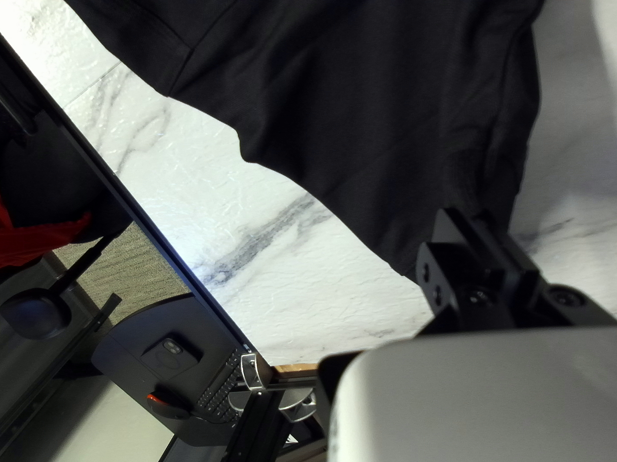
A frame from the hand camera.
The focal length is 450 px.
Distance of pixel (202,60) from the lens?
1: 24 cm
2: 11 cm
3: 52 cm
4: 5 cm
1: 24 cm
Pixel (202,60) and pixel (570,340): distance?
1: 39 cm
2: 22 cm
2: 22 cm
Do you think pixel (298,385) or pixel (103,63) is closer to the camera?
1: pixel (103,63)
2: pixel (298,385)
1: pixel (103,63)
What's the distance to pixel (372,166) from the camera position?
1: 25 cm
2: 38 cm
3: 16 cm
1: 25 cm
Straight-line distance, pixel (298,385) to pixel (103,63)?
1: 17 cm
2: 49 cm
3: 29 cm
3: 29 cm
